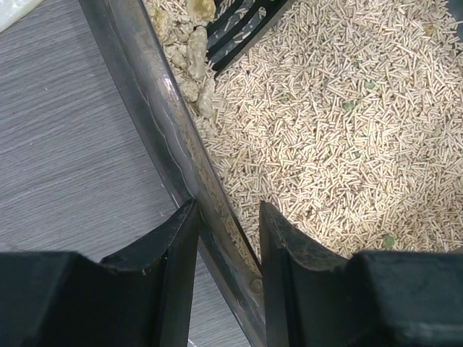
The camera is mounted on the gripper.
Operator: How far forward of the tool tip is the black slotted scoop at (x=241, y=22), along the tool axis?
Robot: 5.2 in
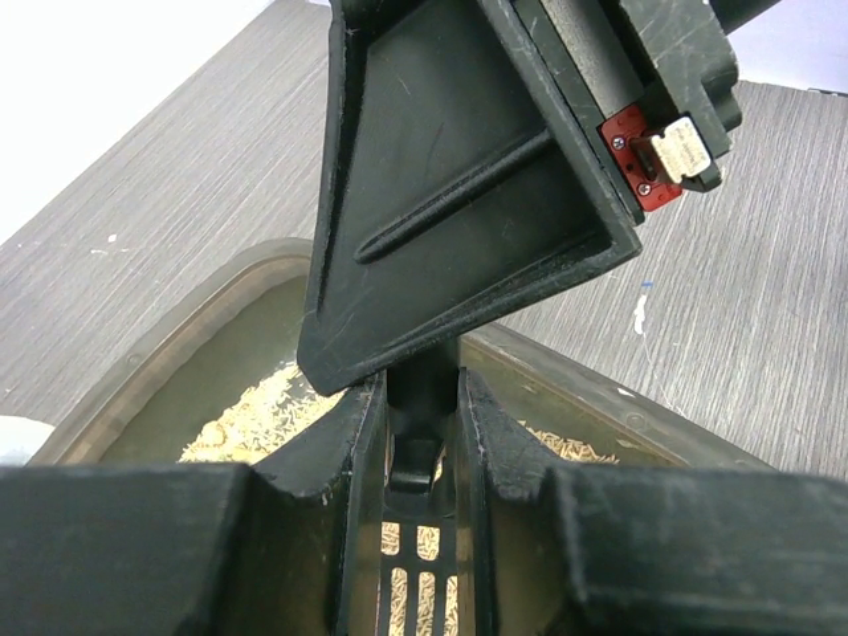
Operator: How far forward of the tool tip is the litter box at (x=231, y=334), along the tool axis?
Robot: 4.4 in
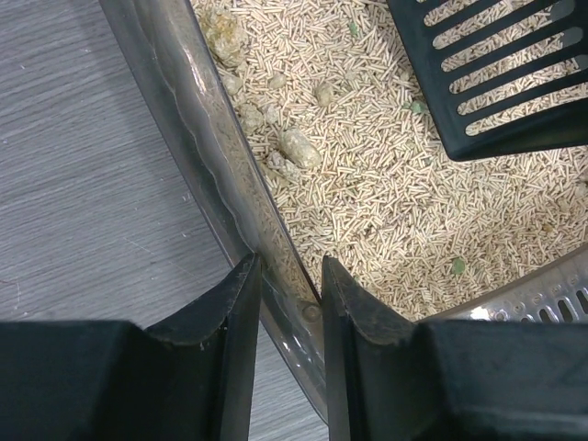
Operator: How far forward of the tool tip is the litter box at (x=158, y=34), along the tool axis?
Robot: 1.5 in
